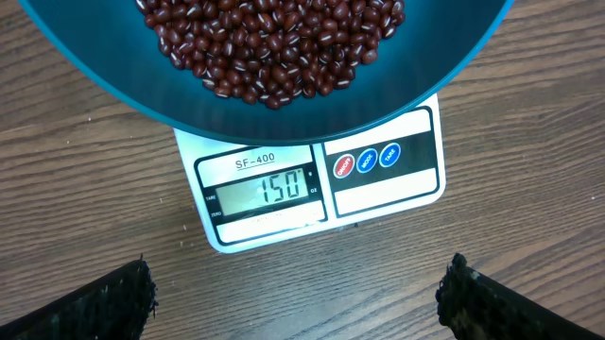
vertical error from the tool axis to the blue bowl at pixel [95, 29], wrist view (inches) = up: 2.7
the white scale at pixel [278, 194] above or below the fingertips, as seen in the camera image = above
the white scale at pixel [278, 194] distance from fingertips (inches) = 3.6
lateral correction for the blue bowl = left
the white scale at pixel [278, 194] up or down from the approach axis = down
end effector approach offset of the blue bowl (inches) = 1.9
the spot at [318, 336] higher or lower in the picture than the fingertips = lower
